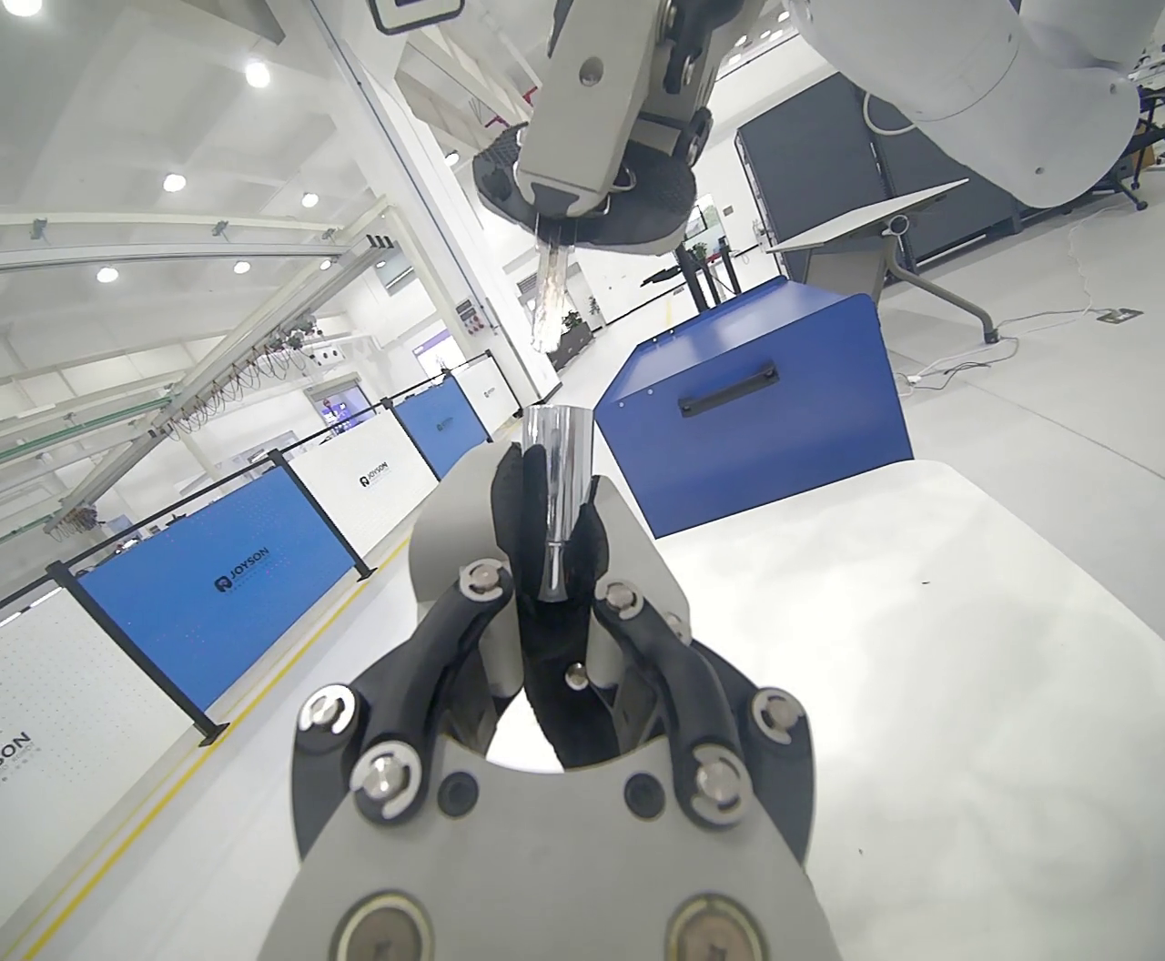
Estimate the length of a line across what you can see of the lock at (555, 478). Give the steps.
Real span ≈ 5.1 cm
Edge pixels: (552, 601), (558, 404)
Span in pixels = √((558 − 552)² + (601 − 404)²) = 197 px
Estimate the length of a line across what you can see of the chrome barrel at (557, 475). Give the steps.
Real span ≈ 5.1 cm
Edge pixels: (557, 404), (557, 601)
Span in pixels = 601 − 404 = 197 px
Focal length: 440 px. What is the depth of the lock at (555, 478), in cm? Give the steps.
Depth = focal length × real span / span in pixels = 440 × 5.1 / 197 = 11.4 cm
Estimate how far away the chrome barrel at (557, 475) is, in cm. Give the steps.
Depth = focal length × real span / span in pixels = 440 × 5.1 / 197 = 11.4 cm
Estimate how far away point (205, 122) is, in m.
3.312
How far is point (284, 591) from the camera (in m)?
2.960
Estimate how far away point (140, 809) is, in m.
1.960
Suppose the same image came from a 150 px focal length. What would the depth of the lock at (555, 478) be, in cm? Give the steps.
Depth = focal length × real span / span in pixels = 150 × 5.1 / 197 = 3.9 cm
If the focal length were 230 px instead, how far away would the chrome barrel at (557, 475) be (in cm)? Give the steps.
Depth = focal length × real span / span in pixels = 230 × 5.1 / 197 = 6.0 cm
